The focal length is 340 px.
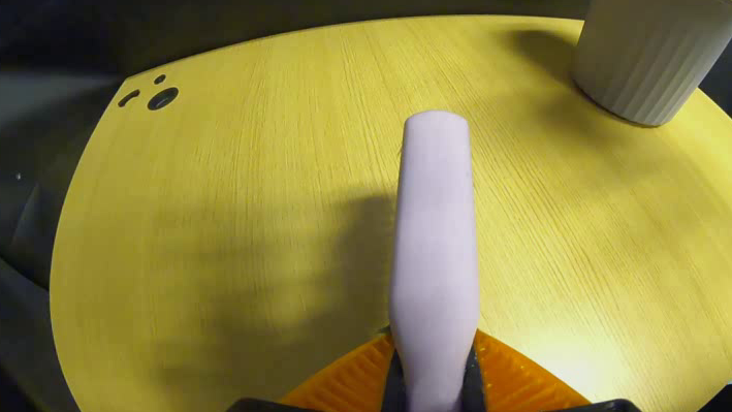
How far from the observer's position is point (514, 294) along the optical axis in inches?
9.17

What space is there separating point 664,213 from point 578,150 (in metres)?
0.132

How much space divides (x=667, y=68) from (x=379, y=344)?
16.92 inches

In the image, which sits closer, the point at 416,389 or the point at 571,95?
the point at 416,389

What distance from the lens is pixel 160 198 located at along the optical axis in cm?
31.8

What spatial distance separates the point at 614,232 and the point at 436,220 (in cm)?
23.8

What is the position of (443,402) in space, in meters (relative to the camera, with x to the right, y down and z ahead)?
(0.023, 0.080, 0.097)

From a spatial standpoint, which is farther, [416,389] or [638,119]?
[638,119]

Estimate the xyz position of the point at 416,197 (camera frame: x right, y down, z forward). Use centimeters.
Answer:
(2.1, -0.4, 13.7)

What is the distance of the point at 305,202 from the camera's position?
0.302 meters

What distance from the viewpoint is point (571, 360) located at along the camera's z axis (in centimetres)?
19.3

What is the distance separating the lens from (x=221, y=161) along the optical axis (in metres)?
0.341

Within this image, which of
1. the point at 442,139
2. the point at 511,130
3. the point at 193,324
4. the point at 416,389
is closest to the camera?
the point at 416,389

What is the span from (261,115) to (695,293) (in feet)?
1.767

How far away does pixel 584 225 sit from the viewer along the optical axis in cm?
25.6

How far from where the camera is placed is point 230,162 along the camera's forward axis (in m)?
0.339

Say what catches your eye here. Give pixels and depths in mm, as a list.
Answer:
- bin (653, 44): 220 mm
- broom (436, 241): 124 mm
- desk (202, 241): 285 mm

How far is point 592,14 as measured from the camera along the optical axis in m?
0.282
